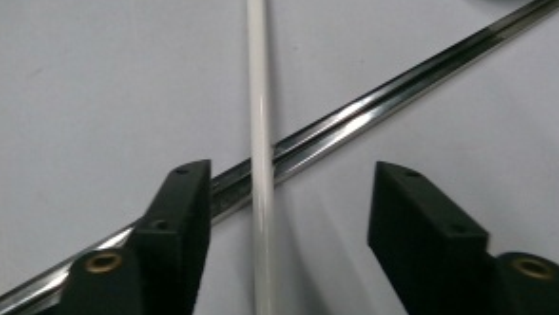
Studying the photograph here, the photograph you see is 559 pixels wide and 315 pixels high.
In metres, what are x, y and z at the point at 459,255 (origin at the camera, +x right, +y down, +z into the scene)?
(0.029, 0.016, 0.069)

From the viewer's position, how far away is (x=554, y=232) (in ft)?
0.410

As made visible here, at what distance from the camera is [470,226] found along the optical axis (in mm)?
72

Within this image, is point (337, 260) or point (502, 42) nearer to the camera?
point (337, 260)

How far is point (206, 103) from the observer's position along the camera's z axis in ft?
0.501

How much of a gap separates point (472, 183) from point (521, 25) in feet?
0.227

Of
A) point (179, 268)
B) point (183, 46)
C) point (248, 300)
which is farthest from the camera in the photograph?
point (183, 46)

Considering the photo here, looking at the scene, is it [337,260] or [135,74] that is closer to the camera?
[337,260]

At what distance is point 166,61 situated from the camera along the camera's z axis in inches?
6.43

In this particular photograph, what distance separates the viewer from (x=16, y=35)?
0.176 metres

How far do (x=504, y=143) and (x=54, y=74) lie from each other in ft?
0.559

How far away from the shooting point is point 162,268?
7.1 centimetres

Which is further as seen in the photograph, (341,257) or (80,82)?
(80,82)

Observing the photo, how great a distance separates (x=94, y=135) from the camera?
149 millimetres

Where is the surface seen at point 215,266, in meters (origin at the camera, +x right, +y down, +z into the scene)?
(-0.020, 0.034, 0.125)

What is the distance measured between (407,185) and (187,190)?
46 millimetres

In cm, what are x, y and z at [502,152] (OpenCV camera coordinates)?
(7.1, -0.1, 13.7)

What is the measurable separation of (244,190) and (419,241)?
0.069m

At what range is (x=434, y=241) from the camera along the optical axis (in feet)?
0.238

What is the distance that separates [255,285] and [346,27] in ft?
0.344

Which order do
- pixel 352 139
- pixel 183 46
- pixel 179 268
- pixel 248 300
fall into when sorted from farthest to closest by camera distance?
pixel 183 46 > pixel 352 139 > pixel 248 300 > pixel 179 268

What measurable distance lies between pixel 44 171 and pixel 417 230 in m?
0.128

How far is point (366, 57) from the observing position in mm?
158
